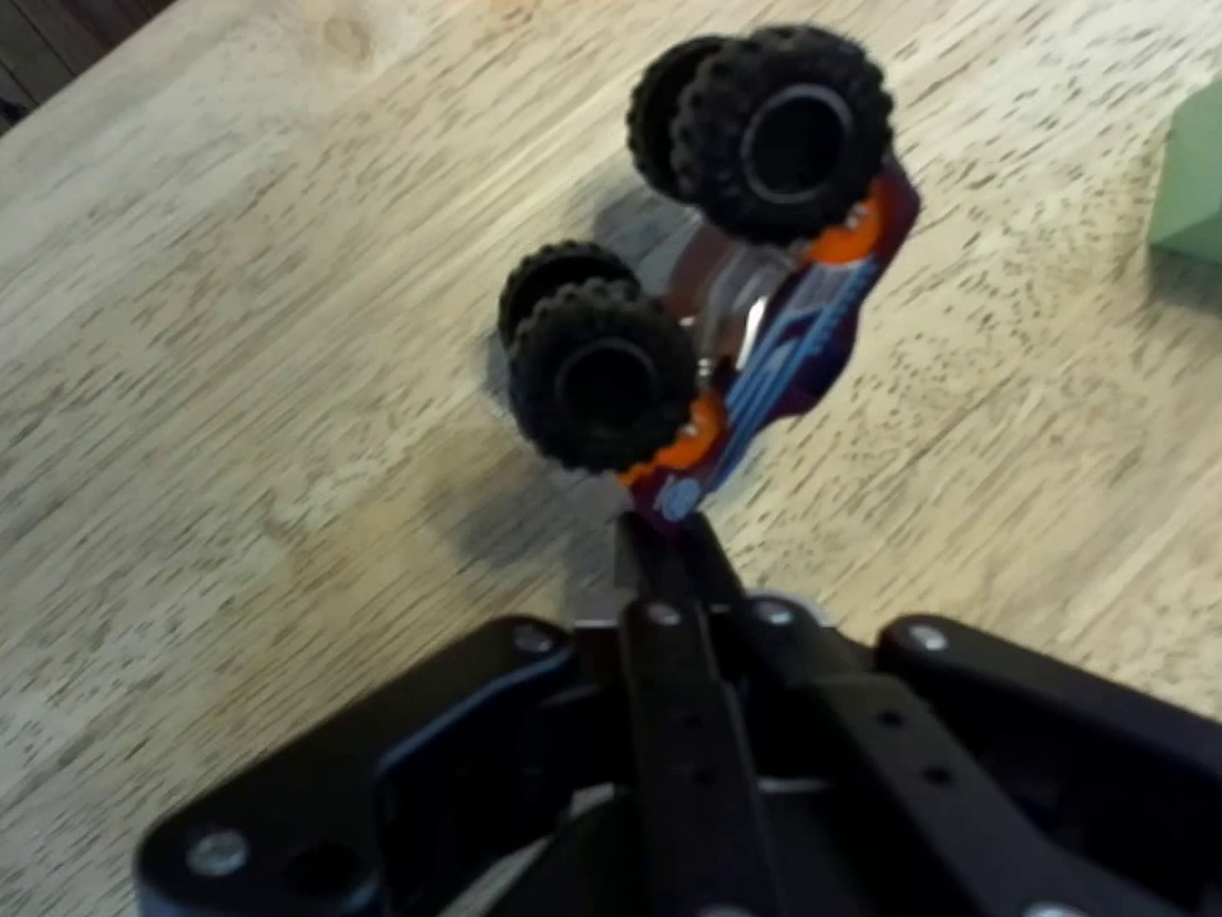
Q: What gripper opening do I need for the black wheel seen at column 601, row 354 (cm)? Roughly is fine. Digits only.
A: 3
